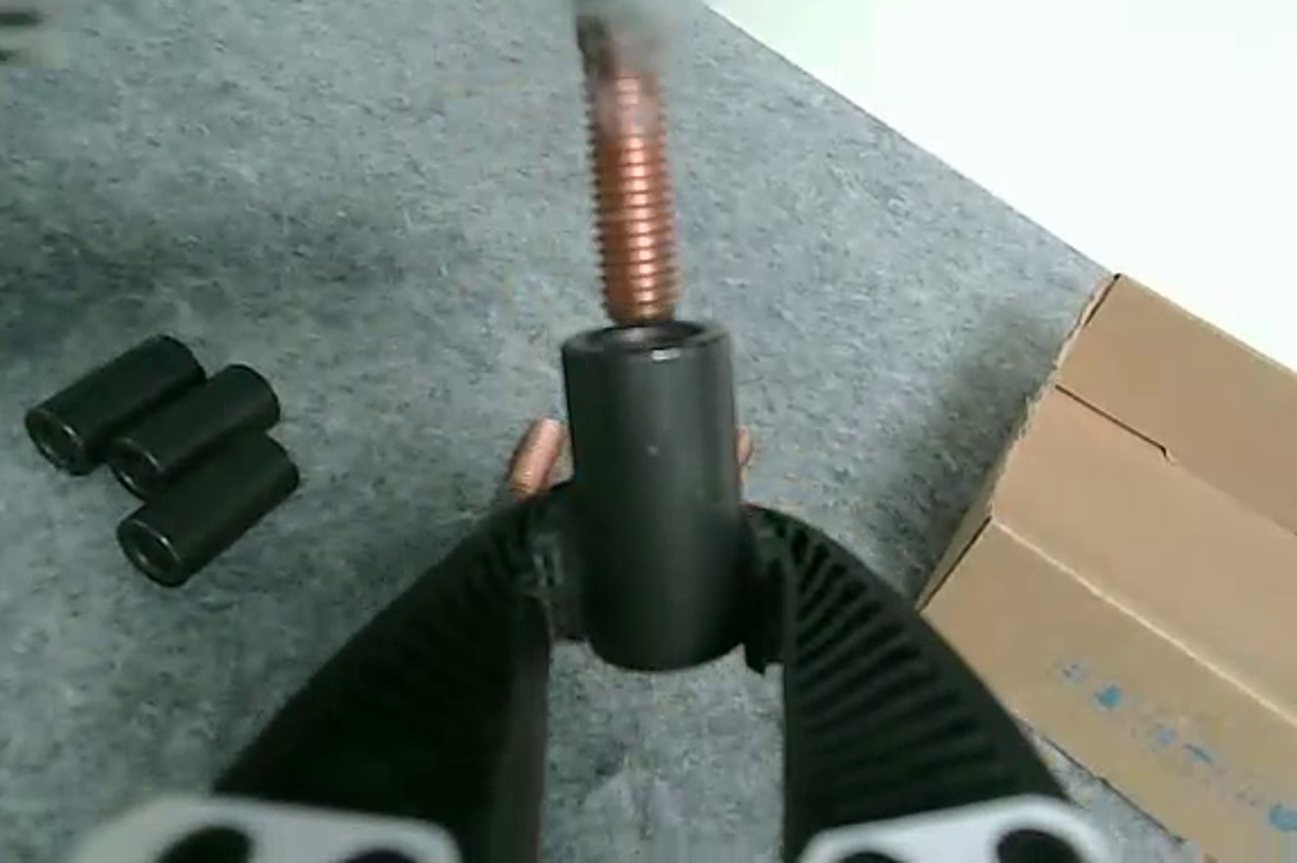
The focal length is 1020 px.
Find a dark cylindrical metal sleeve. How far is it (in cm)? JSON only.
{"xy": [660, 534], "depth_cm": 11.2}
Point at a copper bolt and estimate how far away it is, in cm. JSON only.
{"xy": [620, 82], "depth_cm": 11.4}
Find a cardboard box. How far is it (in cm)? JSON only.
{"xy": [1178, 581], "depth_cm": 31.5}
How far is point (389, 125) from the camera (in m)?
0.366
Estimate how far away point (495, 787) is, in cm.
8.1
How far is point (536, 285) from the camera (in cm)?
32.5
